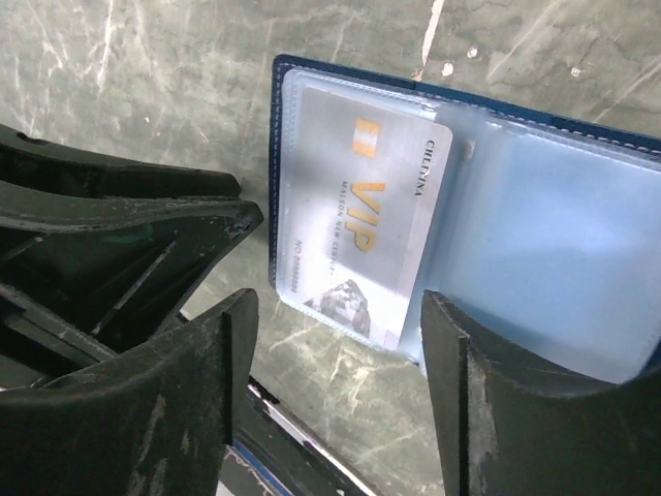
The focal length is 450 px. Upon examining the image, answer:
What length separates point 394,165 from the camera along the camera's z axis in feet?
0.46

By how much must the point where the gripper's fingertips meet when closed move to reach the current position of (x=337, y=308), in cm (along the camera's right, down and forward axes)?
(0.0, 0.6, 2.7)

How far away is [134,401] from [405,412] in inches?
5.81

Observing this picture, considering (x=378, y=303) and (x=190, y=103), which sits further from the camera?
(x=190, y=103)

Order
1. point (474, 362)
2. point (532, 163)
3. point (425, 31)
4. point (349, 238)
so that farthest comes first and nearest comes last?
point (349, 238) > point (425, 31) > point (532, 163) > point (474, 362)

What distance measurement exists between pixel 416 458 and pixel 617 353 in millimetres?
113

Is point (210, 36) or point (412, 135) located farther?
point (210, 36)

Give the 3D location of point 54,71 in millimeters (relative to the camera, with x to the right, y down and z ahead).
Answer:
(-177, -113, 295)

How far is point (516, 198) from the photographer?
11.8 centimetres

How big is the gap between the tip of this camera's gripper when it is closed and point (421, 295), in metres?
0.03

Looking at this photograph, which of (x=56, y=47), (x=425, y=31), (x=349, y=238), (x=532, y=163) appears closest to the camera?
(x=532, y=163)

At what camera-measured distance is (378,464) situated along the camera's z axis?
218 millimetres

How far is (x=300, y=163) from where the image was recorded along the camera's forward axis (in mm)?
163

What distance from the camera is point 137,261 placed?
0.550ft

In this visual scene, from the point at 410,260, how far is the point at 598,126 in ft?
0.22

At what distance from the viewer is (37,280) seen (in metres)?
0.14

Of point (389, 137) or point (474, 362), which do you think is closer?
point (474, 362)

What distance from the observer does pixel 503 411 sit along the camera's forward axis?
0.06 meters

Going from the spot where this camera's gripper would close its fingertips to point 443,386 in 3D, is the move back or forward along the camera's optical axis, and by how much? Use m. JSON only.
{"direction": "back", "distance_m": 0.043}

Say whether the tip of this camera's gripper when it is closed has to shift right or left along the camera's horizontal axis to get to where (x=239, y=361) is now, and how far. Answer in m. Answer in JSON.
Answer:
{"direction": "left", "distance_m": 0.028}

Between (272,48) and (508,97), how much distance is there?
9.5cm

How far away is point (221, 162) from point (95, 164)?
6.0 cm

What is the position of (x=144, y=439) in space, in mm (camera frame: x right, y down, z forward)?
(-29, 30, 71)

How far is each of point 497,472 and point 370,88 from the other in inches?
4.32

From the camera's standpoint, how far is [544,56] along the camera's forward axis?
4.50 inches

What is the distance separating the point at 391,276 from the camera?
0.509ft

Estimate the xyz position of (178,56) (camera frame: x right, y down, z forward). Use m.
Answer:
(-0.070, -0.089, 0.211)
